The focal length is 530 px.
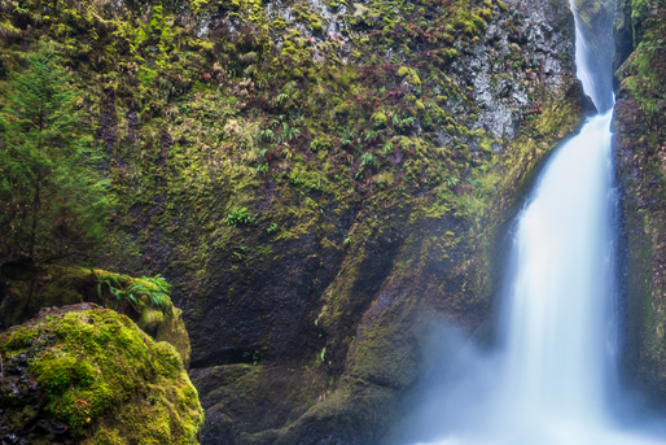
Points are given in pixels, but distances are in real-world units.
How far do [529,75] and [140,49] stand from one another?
1029 cm

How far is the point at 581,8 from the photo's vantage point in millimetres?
23777

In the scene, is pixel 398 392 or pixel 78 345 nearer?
pixel 78 345

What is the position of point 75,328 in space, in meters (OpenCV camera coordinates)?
(-1.95, 0.83, 4.04)

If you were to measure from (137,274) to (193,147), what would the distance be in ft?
10.3

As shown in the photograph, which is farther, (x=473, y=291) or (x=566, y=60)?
(x=566, y=60)

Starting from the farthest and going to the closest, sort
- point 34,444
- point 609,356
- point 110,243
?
1. point 609,356
2. point 110,243
3. point 34,444

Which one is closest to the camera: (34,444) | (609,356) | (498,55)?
(34,444)

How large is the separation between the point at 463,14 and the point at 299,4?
15.4 ft

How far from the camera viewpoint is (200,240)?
446 inches

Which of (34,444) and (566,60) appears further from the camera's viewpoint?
(566,60)

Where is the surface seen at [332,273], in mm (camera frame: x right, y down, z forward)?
(1, 1221, 12272)

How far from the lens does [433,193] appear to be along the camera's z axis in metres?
13.5

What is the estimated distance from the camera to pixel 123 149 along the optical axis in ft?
37.8

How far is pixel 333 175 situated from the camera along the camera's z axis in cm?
1290

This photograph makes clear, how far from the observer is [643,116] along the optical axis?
13.4m

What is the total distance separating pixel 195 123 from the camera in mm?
12323

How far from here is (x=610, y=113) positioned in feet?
50.4

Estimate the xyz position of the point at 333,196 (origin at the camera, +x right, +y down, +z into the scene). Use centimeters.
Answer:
(3, -54, 1271)

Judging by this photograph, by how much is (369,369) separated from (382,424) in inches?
51.5

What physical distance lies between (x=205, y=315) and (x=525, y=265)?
8.02 m

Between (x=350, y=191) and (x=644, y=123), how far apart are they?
748 centimetres

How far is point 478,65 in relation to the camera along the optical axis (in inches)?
604
